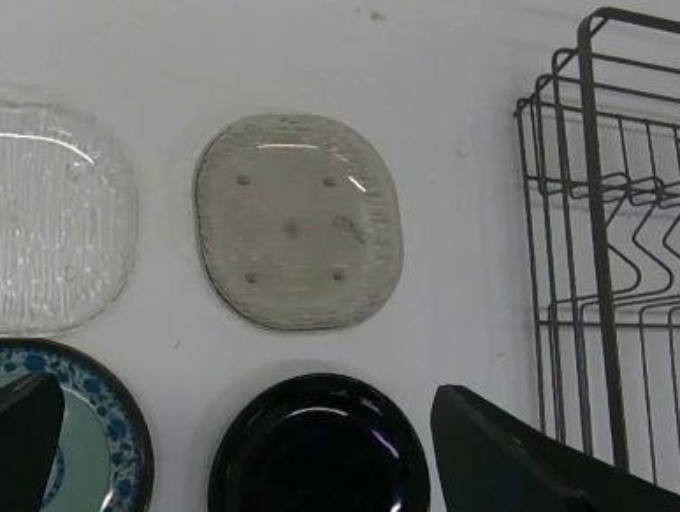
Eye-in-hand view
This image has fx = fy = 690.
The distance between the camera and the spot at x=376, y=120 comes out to 20.2 inches.
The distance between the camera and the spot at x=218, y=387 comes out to 16.5 inches.
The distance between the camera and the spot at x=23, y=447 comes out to 4.8 inches.
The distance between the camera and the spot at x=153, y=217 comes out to 16.7 inches.
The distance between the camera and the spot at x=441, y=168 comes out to 20.8 inches.
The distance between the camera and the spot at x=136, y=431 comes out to 15.1 inches.
